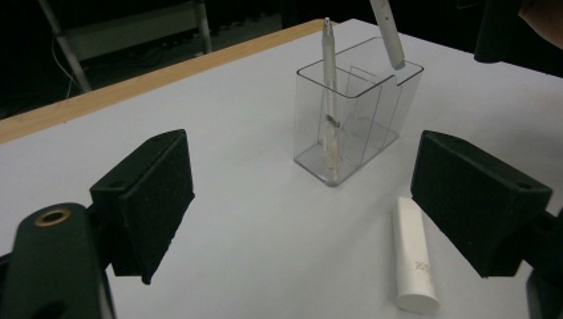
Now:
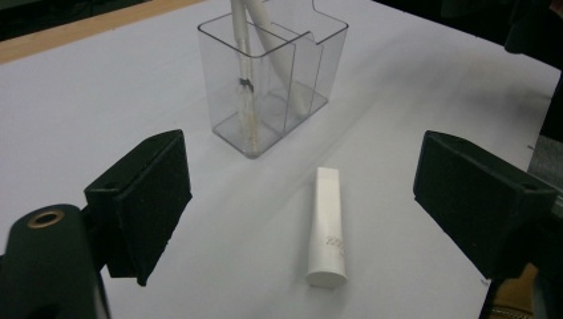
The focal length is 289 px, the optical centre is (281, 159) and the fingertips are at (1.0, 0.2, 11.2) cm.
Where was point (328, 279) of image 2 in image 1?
[420, 303]
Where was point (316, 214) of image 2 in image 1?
[402, 240]
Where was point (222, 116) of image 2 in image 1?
[302, 147]
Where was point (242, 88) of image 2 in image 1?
[328, 123]
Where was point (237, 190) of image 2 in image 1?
[319, 215]
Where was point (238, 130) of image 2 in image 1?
[320, 161]
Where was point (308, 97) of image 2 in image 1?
[384, 133]
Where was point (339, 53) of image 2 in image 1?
[413, 93]
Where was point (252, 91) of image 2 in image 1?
[337, 126]
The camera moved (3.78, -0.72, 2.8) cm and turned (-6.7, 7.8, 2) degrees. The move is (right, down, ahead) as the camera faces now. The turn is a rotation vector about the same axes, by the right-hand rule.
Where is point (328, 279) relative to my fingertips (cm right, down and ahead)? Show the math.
In image 1: (420, 303)
Lens distortion: small
Without the rotation = (420, 303) rotated by (6.7, -7.8, -2) degrees = (373, 253)
Shift in x = 373 − 328 = 45 px
Pixels from centre = 373 − 281 = 92 px
Depth = (focal length × move right − pixels from centre × move ahead) / shift = (289 × 3.78 − 92 × 2.8) / 45 = (1092.42 − 257.6) / 45 = 834.82 / 45 = 18.6 cm
Right of the camera = (x − centre x) × depth / focal length = (328 − 281) × 18.6 / 289 = 3.0 cm
Down from the camera = (y − centre y) × depth / focal length = (279 − 159) × 18.6 / 289 = 7.7 cm
From the fingertips = (right, down, depth) − fingertips = (3.0, 7.7, 18.6) − (1.0, 0.2, 11.2) = (2.0, 7.5, 7.4) cm
Between the fingers? no
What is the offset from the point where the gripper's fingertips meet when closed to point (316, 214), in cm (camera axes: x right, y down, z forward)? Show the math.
In image 1: (402, 240)
Lens distortion: small
Without the rotation = (402, 240) rotated by (6.7, -7.8, -2) degrees = (358, 198)
Shift in x = 358 − 316 = 42 px
Pixels from centre = 358 − 281 = 77 px
Depth = (focal length × move right − pixels from centre × move ahead) / shift = (289 × 3.78 − 77 × 2.8) / 42 = (1092.42 − 215.6) / 42 = 876.82 / 42 = 20.9 cm
Right of the camera = (x − centre x) × depth / focal length = (316 − 281) × 20.9 / 289 = 2.5 cm
Down from the camera = (y − centre y) × depth / focal length = (214 − 159) × 20.9 / 289 = 4.0 cm
From the fingertips = (right, down, depth) − fingertips = (2.5, 4.0, 20.9) − (1.0, 0.2, 11.2) = (1.5, 3.8, 9.7) cm
Between the fingers? no
